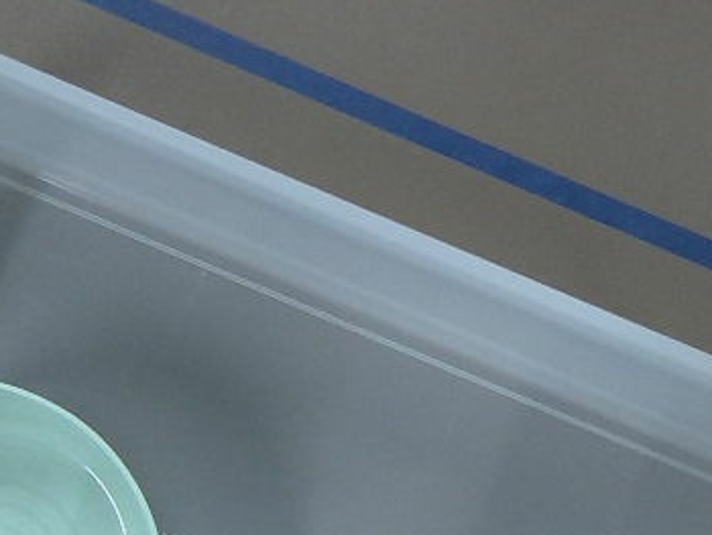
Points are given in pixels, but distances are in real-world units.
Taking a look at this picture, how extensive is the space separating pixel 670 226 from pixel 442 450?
11.0cm

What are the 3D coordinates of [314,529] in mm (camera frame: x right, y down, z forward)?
(-13, 84, 301)

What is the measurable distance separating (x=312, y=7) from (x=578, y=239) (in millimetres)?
121

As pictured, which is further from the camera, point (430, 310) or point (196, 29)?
point (196, 29)

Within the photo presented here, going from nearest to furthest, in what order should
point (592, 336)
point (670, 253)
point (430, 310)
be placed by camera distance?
point (592, 336) < point (430, 310) < point (670, 253)

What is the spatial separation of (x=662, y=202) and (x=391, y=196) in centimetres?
9.4

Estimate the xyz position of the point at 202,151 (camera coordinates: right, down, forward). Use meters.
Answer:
(-0.035, -0.026, 0.217)

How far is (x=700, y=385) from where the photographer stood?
0.224m

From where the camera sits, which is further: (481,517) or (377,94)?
(377,94)

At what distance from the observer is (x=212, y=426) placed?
305 mm

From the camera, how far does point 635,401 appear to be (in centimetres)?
30.3

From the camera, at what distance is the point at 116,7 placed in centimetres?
32.5

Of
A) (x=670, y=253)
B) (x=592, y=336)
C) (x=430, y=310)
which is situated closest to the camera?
(x=592, y=336)

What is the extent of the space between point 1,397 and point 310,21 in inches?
6.26

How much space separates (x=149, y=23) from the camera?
0.324m

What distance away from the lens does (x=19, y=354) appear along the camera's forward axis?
306 mm

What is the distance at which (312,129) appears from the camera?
0.322 m

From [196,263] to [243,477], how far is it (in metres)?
0.071

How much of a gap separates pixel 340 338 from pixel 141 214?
0.077 metres

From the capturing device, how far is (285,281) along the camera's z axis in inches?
12.29

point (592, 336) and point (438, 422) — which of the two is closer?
point (592, 336)

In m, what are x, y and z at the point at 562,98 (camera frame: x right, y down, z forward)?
(0.072, -0.059, 0.328)

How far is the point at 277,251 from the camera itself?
0.308 meters
